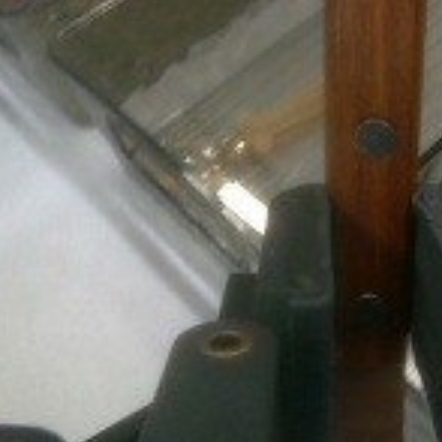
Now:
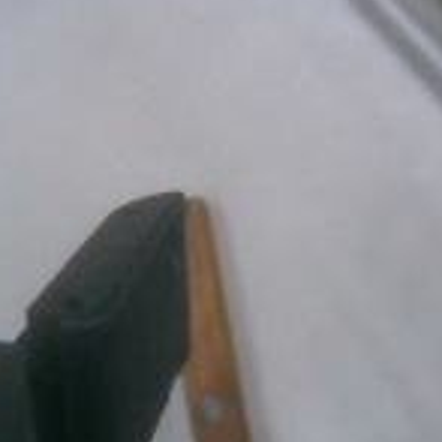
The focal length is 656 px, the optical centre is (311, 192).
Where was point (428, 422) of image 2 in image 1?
out of view
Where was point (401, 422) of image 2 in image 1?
out of view
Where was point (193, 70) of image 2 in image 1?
[22, 335]
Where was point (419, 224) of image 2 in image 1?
hidden
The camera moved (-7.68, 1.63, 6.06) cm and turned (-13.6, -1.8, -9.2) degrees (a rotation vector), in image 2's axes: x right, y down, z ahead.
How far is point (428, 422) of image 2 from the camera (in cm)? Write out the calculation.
In image 1: out of view, so can't triangulate
Depth by eye ≈ 17.5 cm
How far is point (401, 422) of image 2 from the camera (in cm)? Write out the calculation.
In image 1: out of view, so can't triangulate
Depth by eye ≈ 17.5 cm
